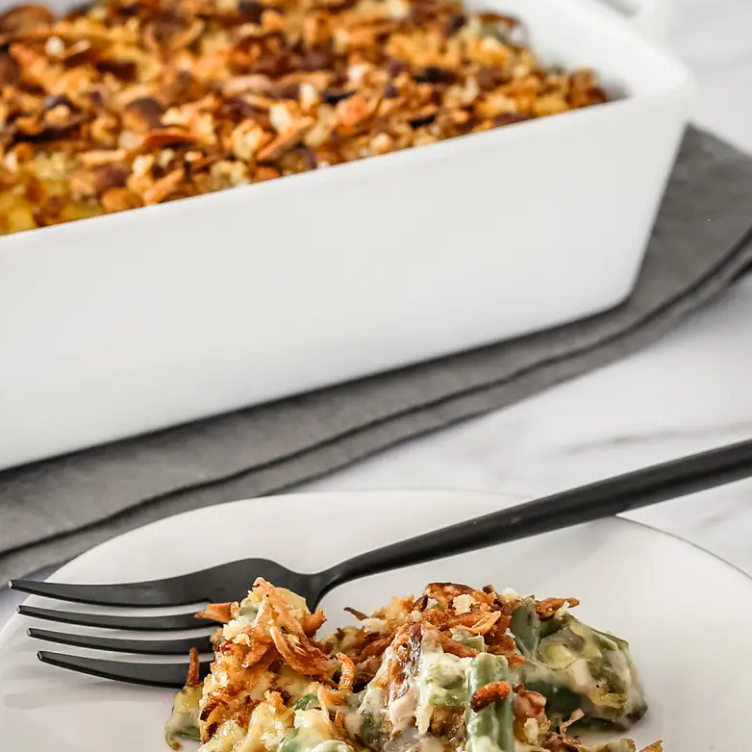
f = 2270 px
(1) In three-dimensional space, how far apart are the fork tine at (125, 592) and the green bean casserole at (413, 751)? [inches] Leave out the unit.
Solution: 3.6
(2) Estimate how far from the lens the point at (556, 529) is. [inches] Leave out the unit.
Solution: 20.8
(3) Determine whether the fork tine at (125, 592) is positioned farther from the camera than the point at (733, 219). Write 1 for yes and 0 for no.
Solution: 0
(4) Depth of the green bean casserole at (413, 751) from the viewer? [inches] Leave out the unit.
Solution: 17.8
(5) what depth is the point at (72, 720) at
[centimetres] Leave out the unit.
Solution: 48.7
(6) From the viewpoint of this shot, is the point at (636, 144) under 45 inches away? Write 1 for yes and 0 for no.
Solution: 1
